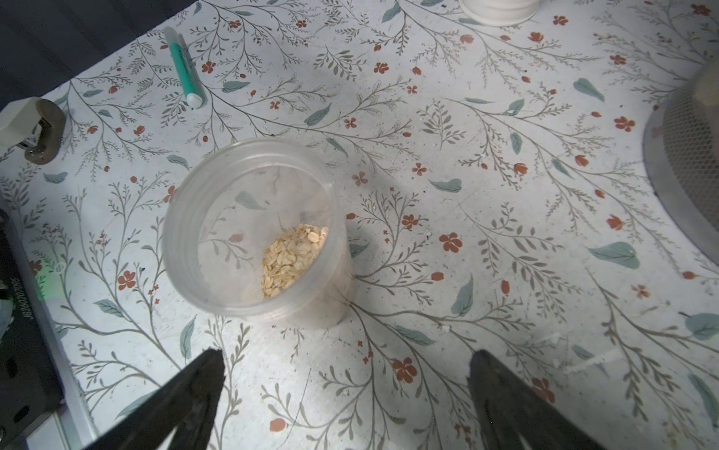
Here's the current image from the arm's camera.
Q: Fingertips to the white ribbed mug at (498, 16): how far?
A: approximately 369 mm
